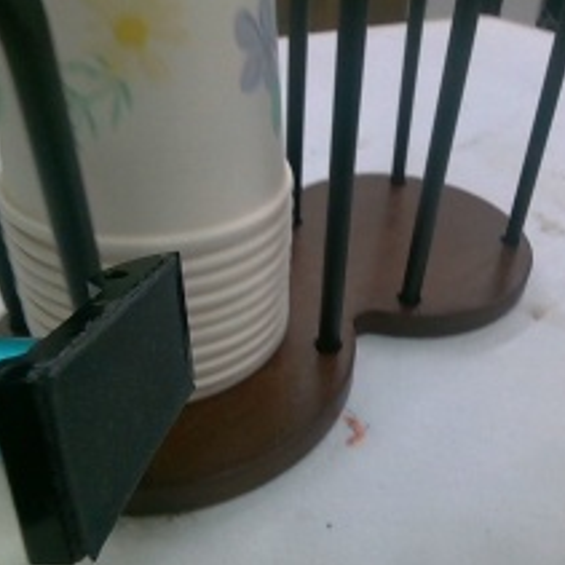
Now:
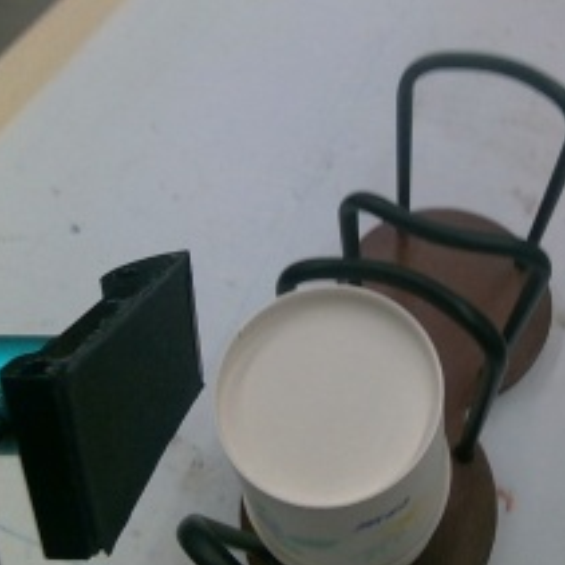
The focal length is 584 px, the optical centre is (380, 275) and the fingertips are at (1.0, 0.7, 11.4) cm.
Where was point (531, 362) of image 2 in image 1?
[473, 326]
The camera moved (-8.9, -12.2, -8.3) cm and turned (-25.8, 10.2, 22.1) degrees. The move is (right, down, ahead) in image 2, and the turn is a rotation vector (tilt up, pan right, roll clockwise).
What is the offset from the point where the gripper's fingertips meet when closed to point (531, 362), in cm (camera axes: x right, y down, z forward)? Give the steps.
Same point in image 1: (473, 326)
Lens distortion: small
Without the rotation = (473, 326) rotated by (25.8, -10.2, -22.1) degrees = (332, 39)
Shift in y = 39 - 362 = -323 px
Pixels from centre = 39 - 275 = -236 px
Depth = (focal length · move down - pixels from centre · move ahead) / shift = (584 · (-12.2) - (-236) · (-8.3)) / (-323) = (-7124.8 - 1958.8) / (-323) = -9083.6 / (-323) = 28.1 cm
Right of the camera = (x - centre x) · depth / focal length = (531 - 380) · 28.1 / 584 = 7.3 cm
Down from the camera = (y - centre y) · depth / focal length = (362 - 275) · 28.1 / 584 = 4.2 cm
From the fingertips = (right, down, depth) - fingertips = (7.3, 4.2, 28.1) - (1.0, 0.7, 11.4) = (6.3, 3.5, 16.7) cm
Would the fingertips close on that exact spot? no
